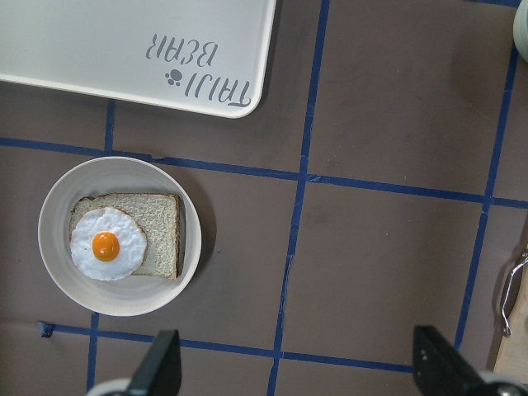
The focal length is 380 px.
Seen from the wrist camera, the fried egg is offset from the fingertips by 0.199 m left.
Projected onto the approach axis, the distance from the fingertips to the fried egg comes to 0.294 m.
